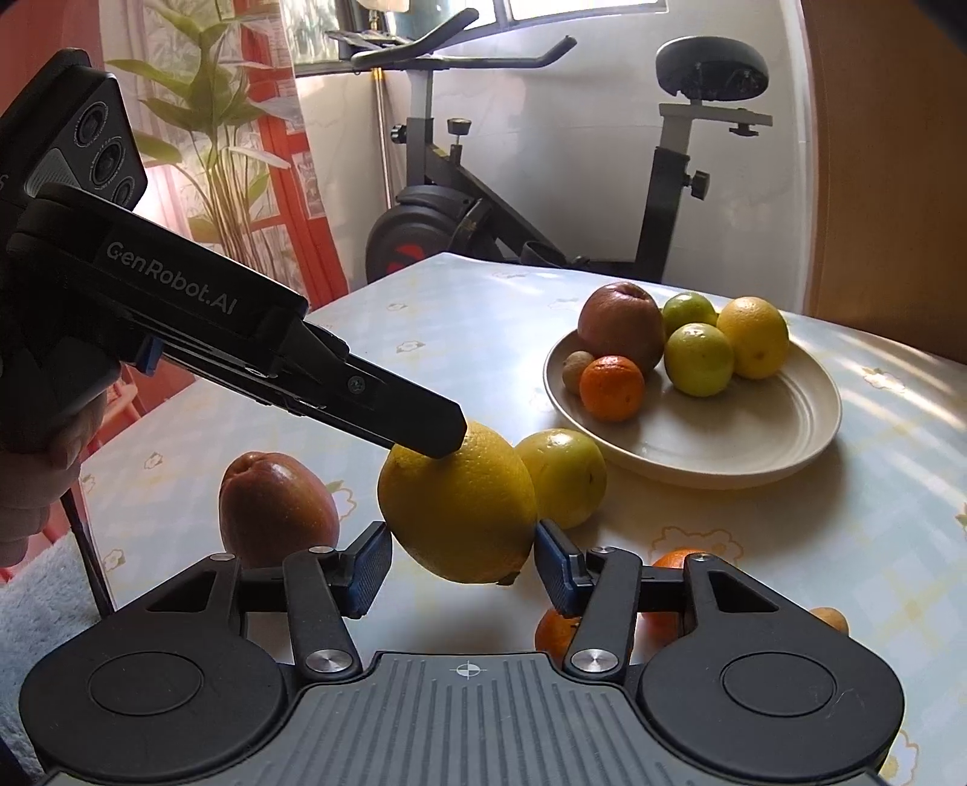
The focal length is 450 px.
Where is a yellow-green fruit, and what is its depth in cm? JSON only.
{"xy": [564, 474], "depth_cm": 18.7}
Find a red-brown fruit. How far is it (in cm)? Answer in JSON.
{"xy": [275, 508], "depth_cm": 18.1}
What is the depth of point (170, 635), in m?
0.053
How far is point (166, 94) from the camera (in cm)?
48.3
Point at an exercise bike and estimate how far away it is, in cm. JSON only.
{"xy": [494, 213], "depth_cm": 90.9}
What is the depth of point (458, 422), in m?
0.131
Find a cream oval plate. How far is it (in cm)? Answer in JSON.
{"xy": [755, 435], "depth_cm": 22.5}
